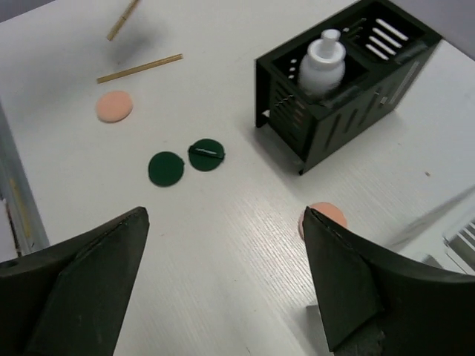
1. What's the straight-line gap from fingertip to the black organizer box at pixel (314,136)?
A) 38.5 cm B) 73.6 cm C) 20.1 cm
C
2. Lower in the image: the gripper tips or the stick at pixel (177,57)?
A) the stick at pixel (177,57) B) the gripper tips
B
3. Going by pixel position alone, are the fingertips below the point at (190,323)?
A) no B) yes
A
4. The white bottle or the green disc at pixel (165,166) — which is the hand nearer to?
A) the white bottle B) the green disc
A
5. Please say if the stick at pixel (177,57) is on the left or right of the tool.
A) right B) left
B
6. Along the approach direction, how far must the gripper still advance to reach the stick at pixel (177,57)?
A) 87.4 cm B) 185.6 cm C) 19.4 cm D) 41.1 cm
D
